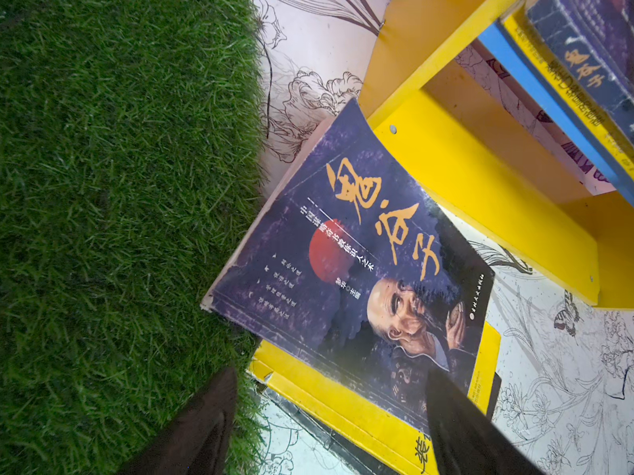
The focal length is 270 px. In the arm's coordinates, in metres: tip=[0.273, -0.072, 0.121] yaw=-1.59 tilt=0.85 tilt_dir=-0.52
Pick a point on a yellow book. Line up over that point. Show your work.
Yellow book: at (523, 33)
Going straight down, the gripper lands at: (264, 352)
Gap right in the picture ≈ 0.099 m
Gap up in the picture ≈ 0.157 m
Picture right, in the arm's axes = (cos(yaw), sin(yaw)) = (cos(-1.59), sin(-1.59)) = (-0.019, -1.000)
Picture up, in the arm's axes = (-sin(yaw), cos(yaw)) = (1.000, -0.019)
Move = gap right × picture right + gap up × picture up = 0.099 × (-0.019, -1.000) + 0.157 × (1.000, -0.019) = (0.155, -0.102) m
New position = tip + move = (0.273, -0.072) + (0.155, -0.102) = (0.428, -0.174) m
Length of the move = √(0.155² + (-0.102)²) = 0.186 m
Already lined up (within 0.02 m)? 0.186 ≥ 0.02, so no
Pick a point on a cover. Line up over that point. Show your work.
Cover: at (357, 279)
Going straight down, the gripper lands at: (264, 352)
Gap right in the picture ≈ 0.056 m
Gap up in the picture ≈ 0.041 m
Picture right, in the arm's axes = (cos(yaw), sin(yaw)) = (cos(-1.59), sin(-1.59)) = (-0.019, -1.000)
Picture up, in the arm's axes = (-sin(yaw), cos(yaw)) = (1.000, -0.019)
Move = gap right × picture right + gap up × picture up = 0.056 × (-0.019, -1.000) + 0.041 × (1.000, -0.019) = (0.040, -0.057) m
New position = tip + move = (0.273, -0.072) + (0.040, -0.057) = (0.313, -0.129) m
Length of the move = √(0.040² + (-0.057)²) = 0.070 m
Already lined up (within 0.02 m)? 0.070 ≥ 0.02, so no
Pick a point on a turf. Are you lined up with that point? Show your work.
Turf: at (113, 127)
Going straight down, the gripper lands at: (264, 352)
Gap right in the picture ≈ -0.093 m
Gap up in the picture ≈ 0.121 m
Picture right, in the arm's axes = (cos(yaw), sin(yaw)) = (cos(-1.59), sin(-1.59)) = (-0.019, -1.000)
Picture up, in the arm's axes = (-sin(yaw), cos(yaw)) = (1.000, -0.019)
Move = gap right × picture right + gap up × picture up = -0.093 × (-0.019, -1.000) + 0.121 × (1.000, -0.019) = (0.123, 0.091) m
New position = tip + move = (0.273, -0.072) + (0.123, 0.091) = (0.396, 0.019) m
Length of the move = √(0.123² + 0.091²) = 0.153 m
Lined up (within 0.02 m)? 0.153 ≥ 0.02, so no
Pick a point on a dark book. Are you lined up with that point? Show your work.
Dark book: at (626, 45)
Going straight down, the gripper lands at: (264, 352)
Gap right in the picture ≈ 0.148 m
Gap up in the picture ≈ 0.151 m
Picture right, in the arm's axes = (cos(yaw), sin(yaw)) = (cos(-1.59), sin(-1.59)) = (-0.019, -1.000)
Picture up, in the arm's axes = (-sin(yaw), cos(yaw)) = (1.000, -0.019)
Move = gap right × picture right + gap up × picture up = 0.148 × (-0.019, -1.000) + 0.151 × (1.000, -0.019) = (0.148, -0.151) m
New position = tip + move = (0.273, -0.072) + (0.148, -0.151) = (0.421, -0.223) m
Length of the move = √(0.148² + (-0.151)²) = 0.211 m
Lined up (within 0.02 m)? 0.211 ≥ 0.02, so no
